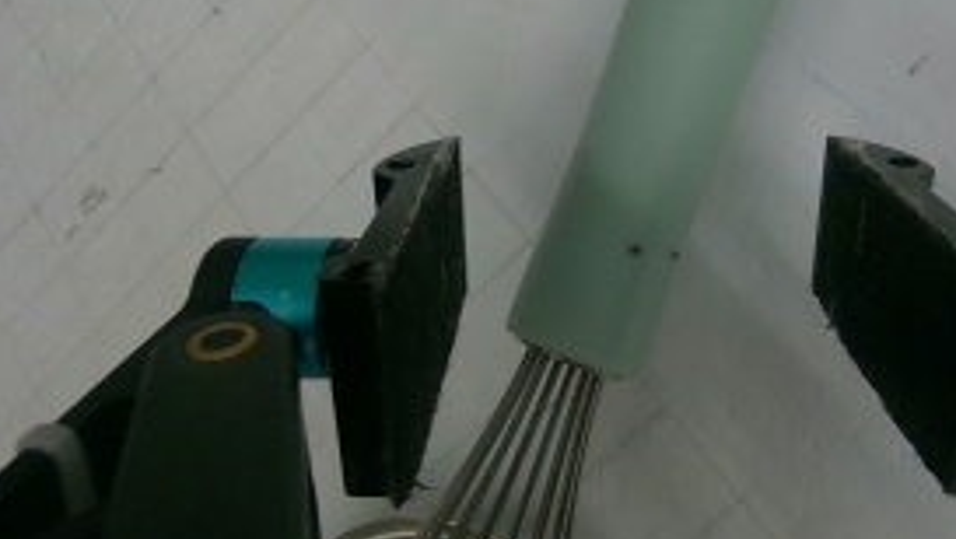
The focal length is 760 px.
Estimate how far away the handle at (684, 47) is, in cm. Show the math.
Physical size ≈ 2.2 cm
Endpoints: (619, 23), (747, 71)
Size in pixels = √((747 - 619)² + (71 - 23)²) = 137 px
Depth = focal length × physical size / size in pixels = 760 × 2.2 / 137 = 12.2 cm
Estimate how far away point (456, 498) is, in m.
0.120
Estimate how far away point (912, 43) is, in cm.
12.9
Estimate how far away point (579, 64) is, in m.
0.149
